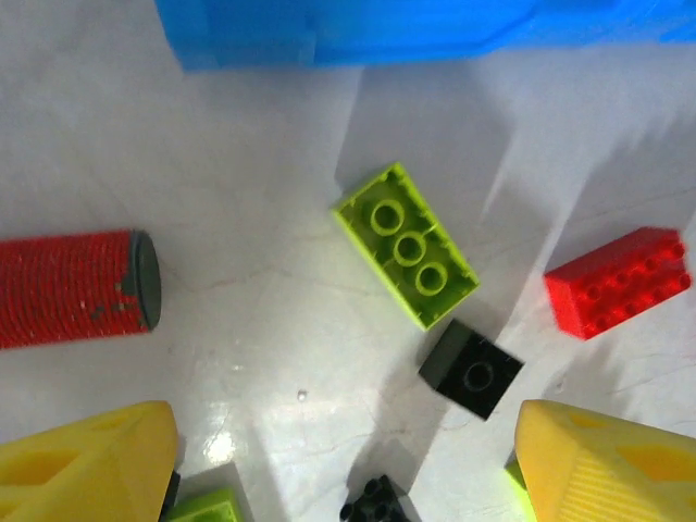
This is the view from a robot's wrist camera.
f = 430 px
Going sideways, which direction moves the gripper away from the lime-green studded brick near (387, 218): right or left? left
How should the gripper move laterally to back off from the lime-green lego near (215, 506): to the right or to the left? right
Moving the lime-green studded brick near (387, 218) toward the lime-green lego near (215, 506): up or down, as seen in the picture? down
With a forward move of 1.8 inches, do the fingertips end up short of where they'd be level with the lime-green studded brick near (387, 218)? Yes
